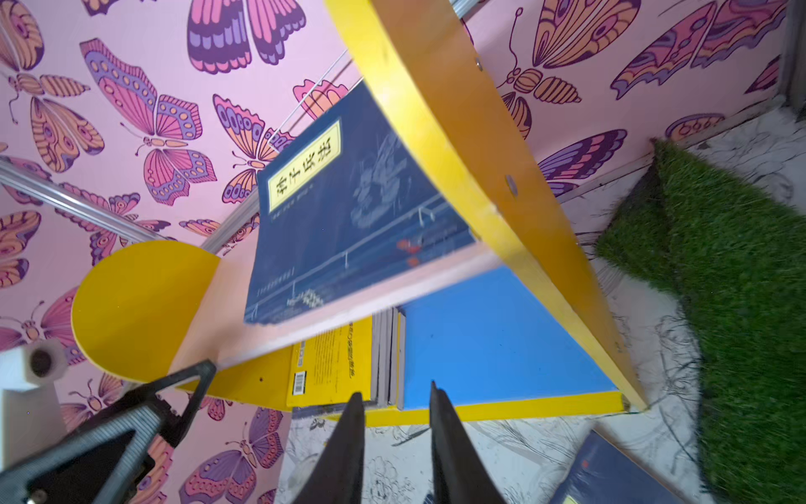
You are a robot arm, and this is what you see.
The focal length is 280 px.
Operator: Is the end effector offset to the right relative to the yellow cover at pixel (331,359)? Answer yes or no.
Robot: yes
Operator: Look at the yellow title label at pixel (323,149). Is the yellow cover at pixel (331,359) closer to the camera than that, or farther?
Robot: farther
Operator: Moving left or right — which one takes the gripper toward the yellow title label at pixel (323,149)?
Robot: left
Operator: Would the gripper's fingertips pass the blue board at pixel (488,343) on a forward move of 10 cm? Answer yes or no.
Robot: no
